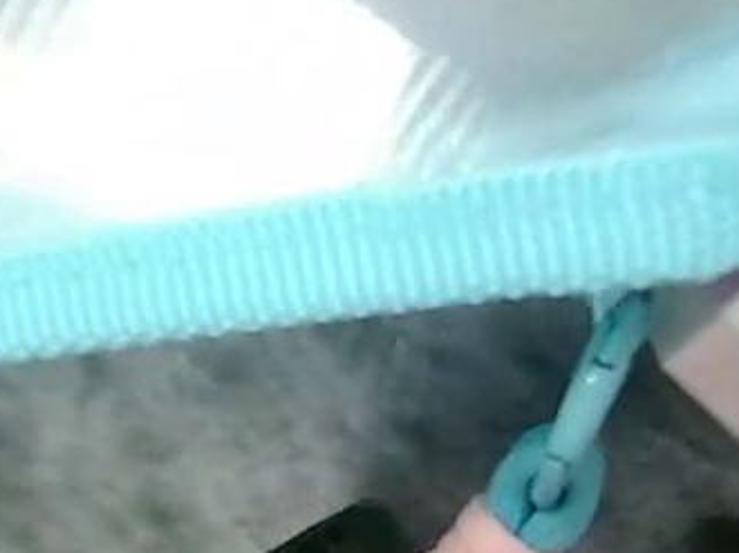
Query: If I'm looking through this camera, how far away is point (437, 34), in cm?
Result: Roughly 10.4 centimetres.
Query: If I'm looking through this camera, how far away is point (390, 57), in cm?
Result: Roughly 10.5 centimetres.
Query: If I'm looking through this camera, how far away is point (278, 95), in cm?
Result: Roughly 10.7 centimetres.
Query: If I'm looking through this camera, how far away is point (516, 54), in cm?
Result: Roughly 10.3 centimetres.
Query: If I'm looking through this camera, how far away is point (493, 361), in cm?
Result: Roughly 12.3 centimetres.
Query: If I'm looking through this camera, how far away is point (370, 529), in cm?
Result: Roughly 11.9 centimetres.
